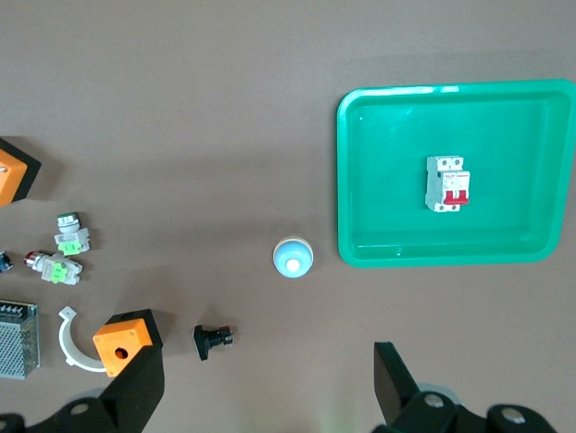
Find the distance between the point at (325,81) and the camera.
Answer: roughly 51.1 cm
At what distance from the camera does the point at (223,132) appear?
Answer: roughly 53.6 cm
Report the depth value at the point at (84,386).
Answer: roughly 67.3 cm
What depth would a depth sensor at the camera report for the point at (421,380)?
Answer: roughly 64.2 cm
What's the as-the-crow-flies distance from the point at (84,386) to the point at (325,81)?
Answer: roughly 69.4 cm
does the point at (260,151) sit further than 38 cm away from the lens
Answer: yes
